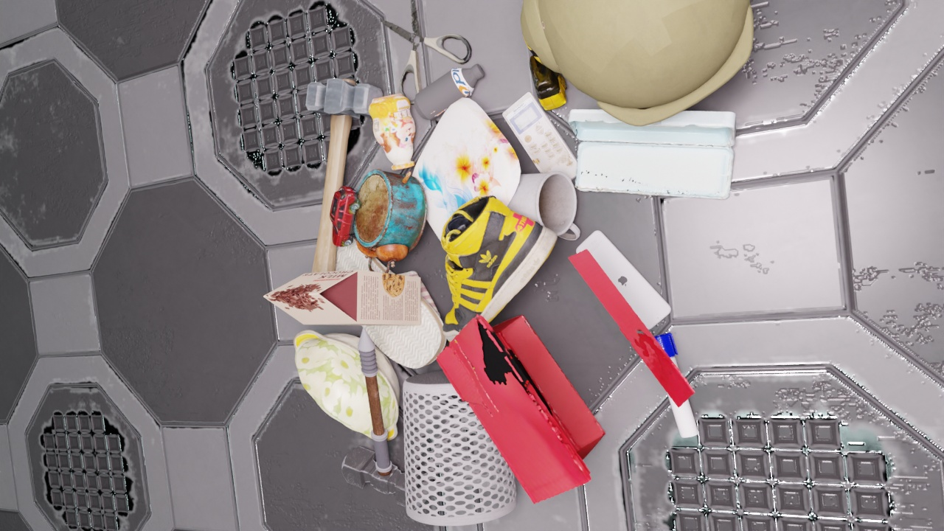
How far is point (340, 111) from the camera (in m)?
1.029
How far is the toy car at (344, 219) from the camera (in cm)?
100.6
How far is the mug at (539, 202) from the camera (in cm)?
91.1
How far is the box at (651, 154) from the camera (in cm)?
84.5
